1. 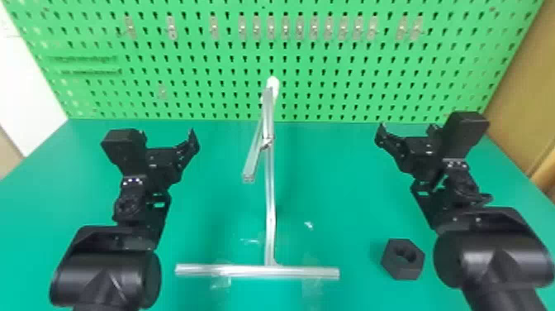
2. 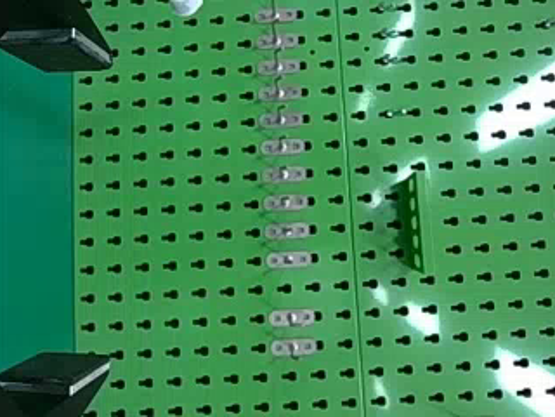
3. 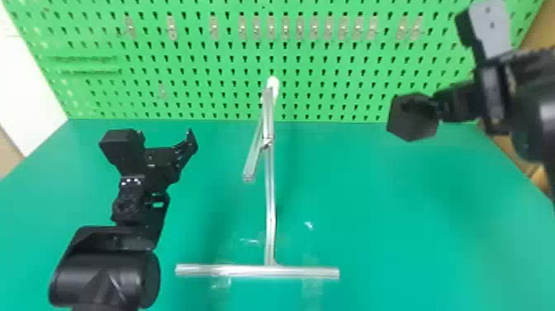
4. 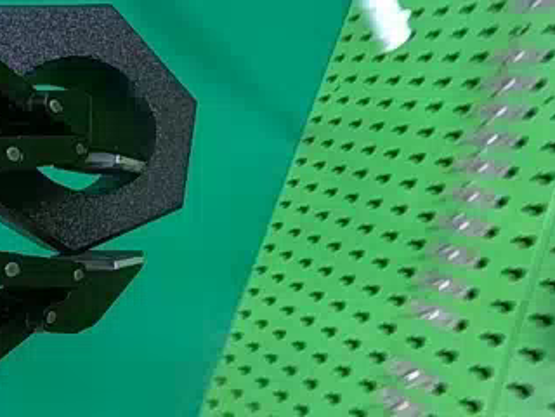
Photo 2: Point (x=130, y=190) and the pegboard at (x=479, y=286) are sixty-four centimetres apart.
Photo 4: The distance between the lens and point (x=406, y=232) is sixty-four centimetres.
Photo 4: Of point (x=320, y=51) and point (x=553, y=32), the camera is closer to point (x=553, y=32).
